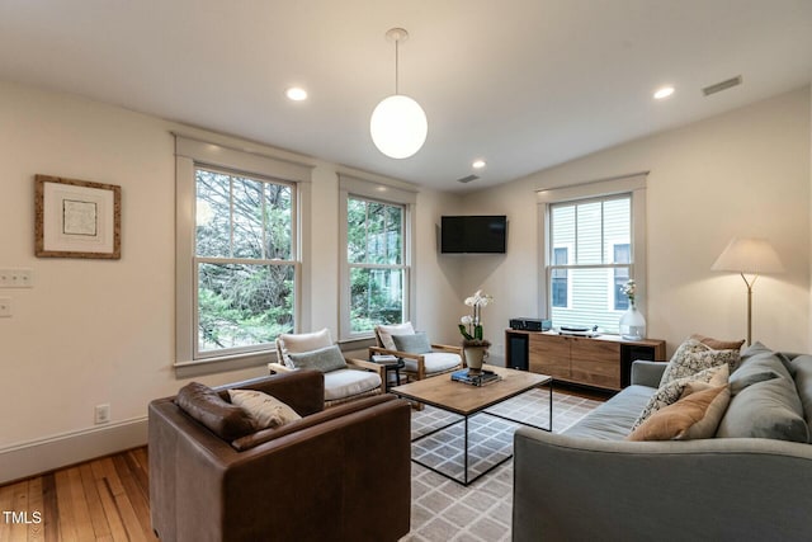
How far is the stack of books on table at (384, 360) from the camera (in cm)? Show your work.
Endpoints: (371, 359), (398, 360)
Real size: about 28.6 cm
Size in the image = sqrt((398 - 371)^2 + (360 - 359)^2) = 27 px
Focal length: about 380 px
Distance = focal length * real size / size in the image = 380 * 28.6 / 27 = 402.5 cm
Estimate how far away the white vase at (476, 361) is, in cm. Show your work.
Endpoints: (475, 345), (475, 373)
Real size: about 22.7 cm
Size in the image = 373 - 345 = 28 px
Distance = focal length * real size / size in the image = 380 * 22.7 / 28 = 308.1 cm
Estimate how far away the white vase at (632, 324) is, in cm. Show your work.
Endpoints: (632, 304), (632, 340)
Real size: about 37.4 cm
Size in the image = 340 - 304 = 36 px
Distance = focal length * real size / size in the image = 380 * 37.4 / 36 = 394.8 cm
